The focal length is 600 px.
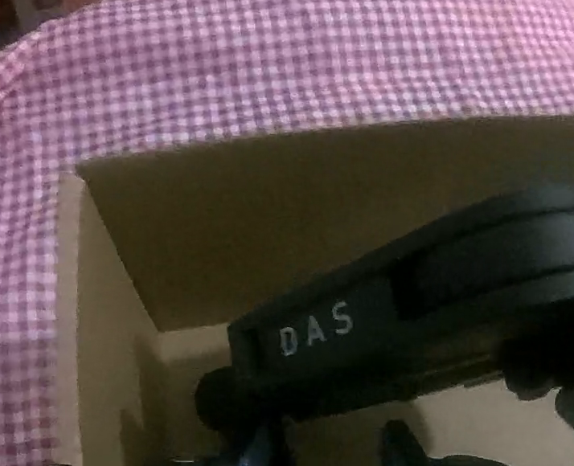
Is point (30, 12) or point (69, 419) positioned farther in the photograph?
point (30, 12)

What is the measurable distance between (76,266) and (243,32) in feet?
0.759

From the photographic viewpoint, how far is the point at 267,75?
1.132 ft

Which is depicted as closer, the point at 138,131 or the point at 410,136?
the point at 410,136

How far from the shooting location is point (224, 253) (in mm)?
223

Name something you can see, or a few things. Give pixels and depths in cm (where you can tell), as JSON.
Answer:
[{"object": "pink checked cloth", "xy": [243, 60], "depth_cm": 34.4}, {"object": "open cardboard box", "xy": [130, 277]}]

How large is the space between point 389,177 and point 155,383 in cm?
11.7

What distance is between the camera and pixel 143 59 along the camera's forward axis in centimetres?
33.7

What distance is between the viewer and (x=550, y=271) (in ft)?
0.300

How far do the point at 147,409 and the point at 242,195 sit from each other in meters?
0.080

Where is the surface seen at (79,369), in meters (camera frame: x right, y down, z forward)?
(-0.050, 0.032, 0.138)

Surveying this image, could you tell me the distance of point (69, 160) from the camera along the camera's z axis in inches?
12.32

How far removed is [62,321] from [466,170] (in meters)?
0.143

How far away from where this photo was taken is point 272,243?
223 millimetres

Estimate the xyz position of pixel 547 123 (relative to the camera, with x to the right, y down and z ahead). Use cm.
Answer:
(8.9, -3.9, 19.3)

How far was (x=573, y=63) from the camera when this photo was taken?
14.34 inches

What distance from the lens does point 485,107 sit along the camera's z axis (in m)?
0.347

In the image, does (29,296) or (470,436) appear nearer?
(470,436)
